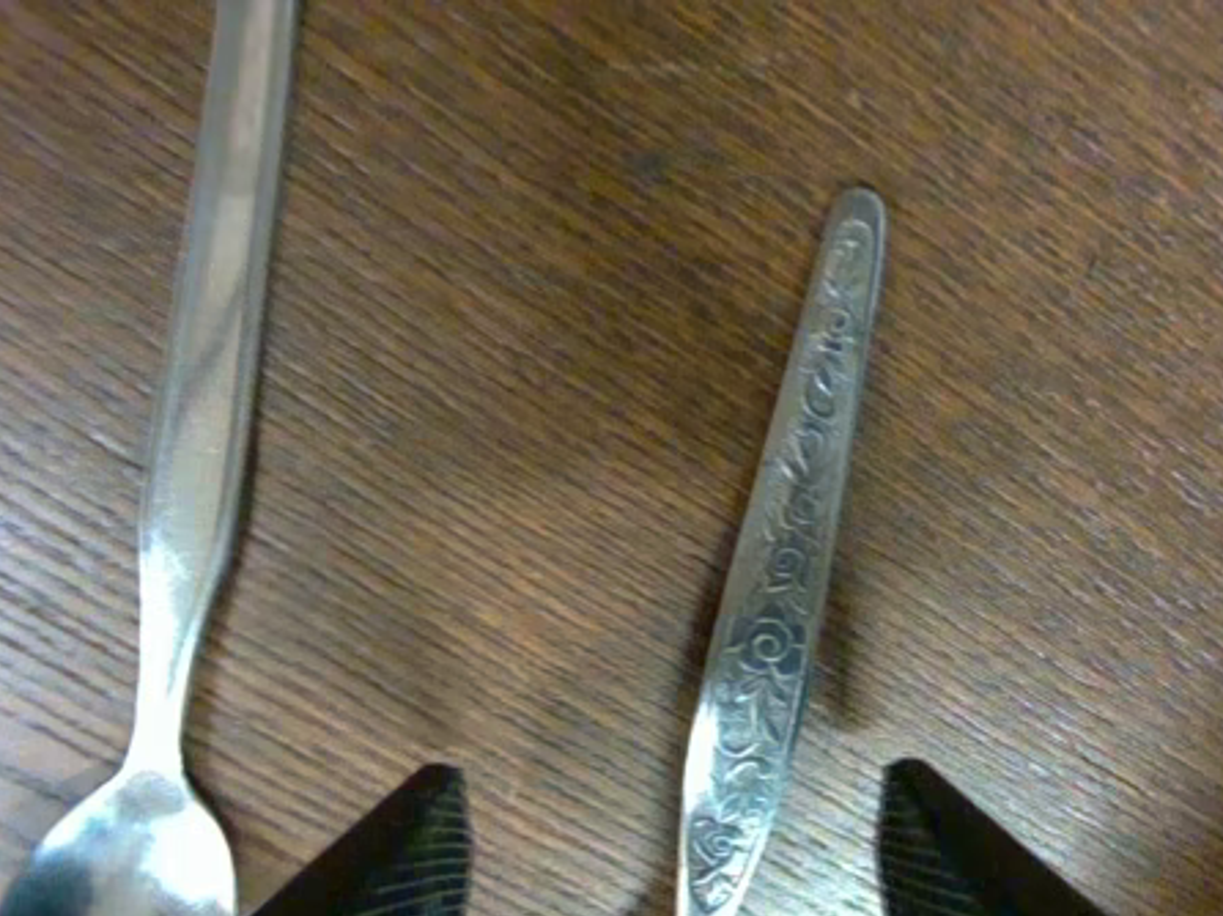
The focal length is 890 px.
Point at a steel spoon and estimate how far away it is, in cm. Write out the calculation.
Position in the image: (777, 580)
Endpoints: (728, 584), (820, 610)
Size in the image = sqrt((820 - 728)**2 + (610 - 584)**2) = 96 px
Physical size ~ 1.1 cm
Depth = focal length * physical size / size in the image = 890 * 1.1 / 96 = 10.2 cm
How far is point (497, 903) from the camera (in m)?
0.110
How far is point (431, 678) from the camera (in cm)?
10.3
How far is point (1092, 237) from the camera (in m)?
0.094
